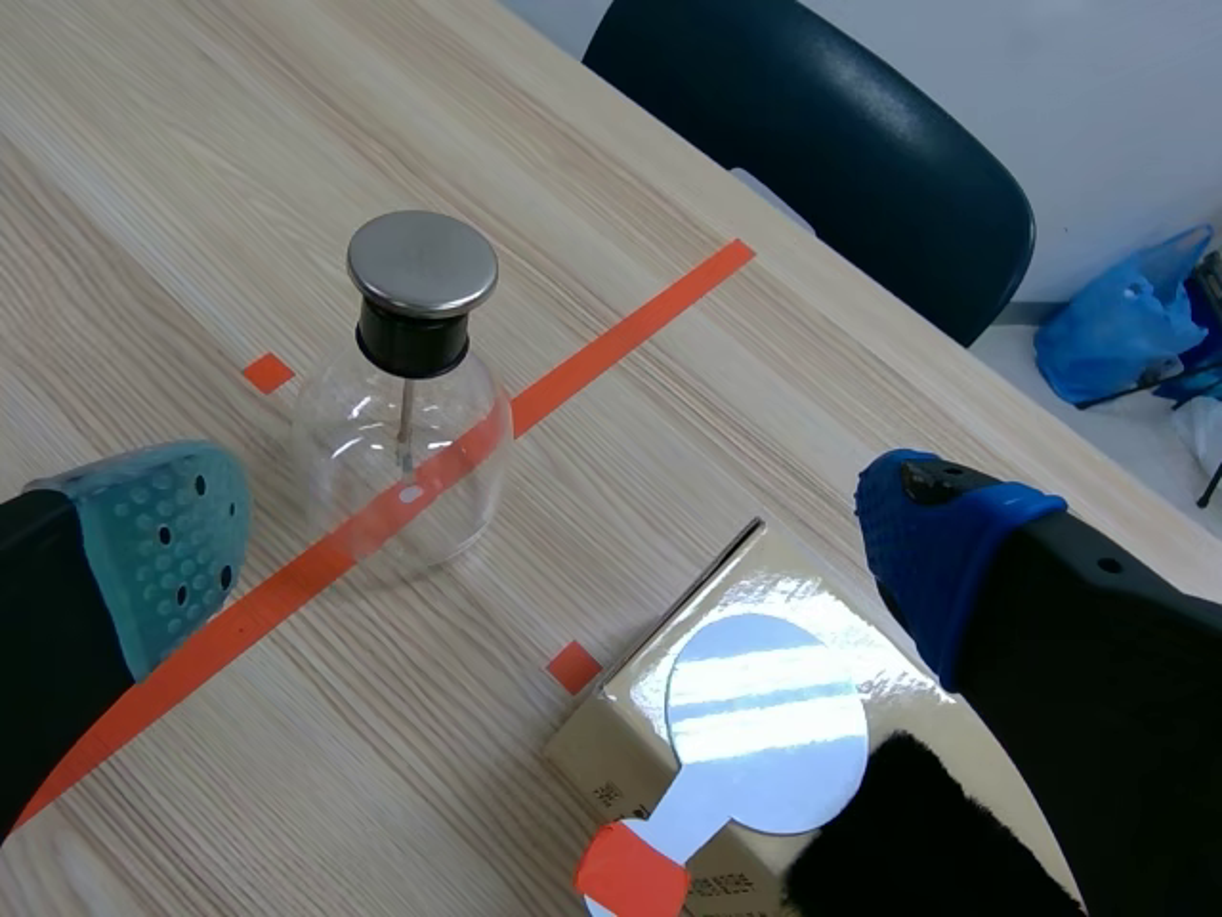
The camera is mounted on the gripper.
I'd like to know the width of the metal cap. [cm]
5.0 centimeters.
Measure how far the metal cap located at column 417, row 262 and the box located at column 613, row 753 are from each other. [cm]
18.2 centimeters.
